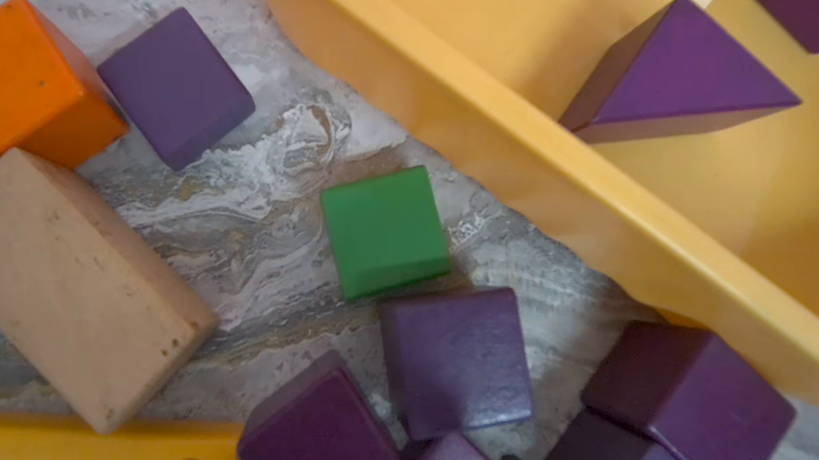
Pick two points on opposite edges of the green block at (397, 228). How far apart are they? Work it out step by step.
True size ≈ 3.0 cm
Endpoints: (333, 246), (439, 218)
Size in pixels = sqrt((439 - 333)^2 + (246 - 218)^2) = 110 px
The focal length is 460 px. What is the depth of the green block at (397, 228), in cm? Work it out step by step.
Depth = focal length * true size / size in pixels = 460 * 3.0 / 110 = 12.5 cm
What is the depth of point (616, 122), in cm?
11.8
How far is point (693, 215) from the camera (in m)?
0.144
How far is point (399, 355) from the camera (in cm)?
10.9
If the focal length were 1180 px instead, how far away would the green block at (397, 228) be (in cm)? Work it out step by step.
Depth = focal length * true size / size in pixels = 1180 * 3.0 / 110 = 32.2 cm
